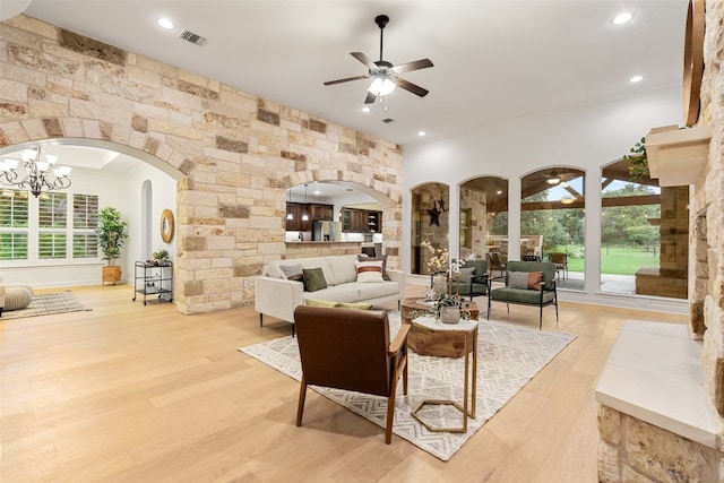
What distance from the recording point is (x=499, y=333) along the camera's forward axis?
413 cm

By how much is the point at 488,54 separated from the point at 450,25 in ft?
2.92

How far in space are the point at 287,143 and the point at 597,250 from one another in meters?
6.02

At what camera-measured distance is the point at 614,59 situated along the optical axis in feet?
14.4

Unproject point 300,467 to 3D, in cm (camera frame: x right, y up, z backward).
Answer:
(-33, -122, -176)

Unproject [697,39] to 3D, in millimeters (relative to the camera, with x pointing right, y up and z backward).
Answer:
(1807, 1091, -1752)

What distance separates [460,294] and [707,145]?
4.00 metres

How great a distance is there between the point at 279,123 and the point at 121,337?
4.17 metres

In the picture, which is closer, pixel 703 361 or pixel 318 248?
pixel 703 361

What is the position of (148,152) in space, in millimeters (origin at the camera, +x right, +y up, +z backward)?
(-2964, 1242, -4520)

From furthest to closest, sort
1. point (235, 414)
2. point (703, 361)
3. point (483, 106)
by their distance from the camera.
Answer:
point (483, 106)
point (235, 414)
point (703, 361)

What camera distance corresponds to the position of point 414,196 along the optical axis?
8.70 metres

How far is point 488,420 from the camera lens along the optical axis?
2.21m

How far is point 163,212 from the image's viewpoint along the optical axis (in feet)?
21.5

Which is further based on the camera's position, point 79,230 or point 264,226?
point 79,230

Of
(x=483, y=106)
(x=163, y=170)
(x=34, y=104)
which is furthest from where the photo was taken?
(x=483, y=106)

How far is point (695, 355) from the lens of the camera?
6.34 feet

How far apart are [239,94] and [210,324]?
12.2 feet

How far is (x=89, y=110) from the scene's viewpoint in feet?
13.2

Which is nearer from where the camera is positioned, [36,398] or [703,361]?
[703,361]

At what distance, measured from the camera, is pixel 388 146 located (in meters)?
8.37

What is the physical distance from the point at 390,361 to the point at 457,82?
4582mm

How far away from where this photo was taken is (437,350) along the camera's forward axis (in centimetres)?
325
